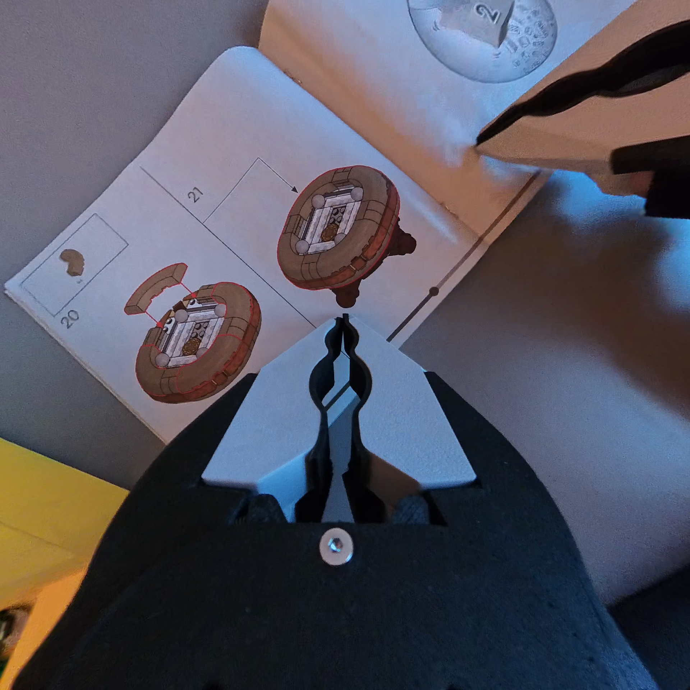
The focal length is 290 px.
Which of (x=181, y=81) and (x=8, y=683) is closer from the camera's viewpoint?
(x=8, y=683)

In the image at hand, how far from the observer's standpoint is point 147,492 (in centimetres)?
6.2

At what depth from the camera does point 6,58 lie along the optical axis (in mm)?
166

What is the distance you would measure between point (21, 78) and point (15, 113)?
0.022 meters

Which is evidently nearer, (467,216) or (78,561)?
(78,561)

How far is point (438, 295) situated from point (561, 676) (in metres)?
0.141

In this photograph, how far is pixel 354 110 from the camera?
15.8cm

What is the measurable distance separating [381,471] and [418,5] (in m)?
0.244

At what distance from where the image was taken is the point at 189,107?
160 millimetres

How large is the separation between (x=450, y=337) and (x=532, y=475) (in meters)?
0.098

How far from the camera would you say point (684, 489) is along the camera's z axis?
14.9 cm

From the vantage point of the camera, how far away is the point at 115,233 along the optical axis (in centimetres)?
15.8

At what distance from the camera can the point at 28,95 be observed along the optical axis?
164mm

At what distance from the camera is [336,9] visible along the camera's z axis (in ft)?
0.507

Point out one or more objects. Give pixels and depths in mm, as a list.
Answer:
- grey table (67, 93): 164 mm
- yellow bin (45, 523): 105 mm
- open instruction booklet (239, 156): 160 mm

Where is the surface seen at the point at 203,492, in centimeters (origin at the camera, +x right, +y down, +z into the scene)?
(-3.1, 3.2, 6.3)

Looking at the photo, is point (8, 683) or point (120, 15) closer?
point (8, 683)

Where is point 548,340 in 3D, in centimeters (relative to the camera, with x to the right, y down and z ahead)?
(11.0, -0.2, 15.6)
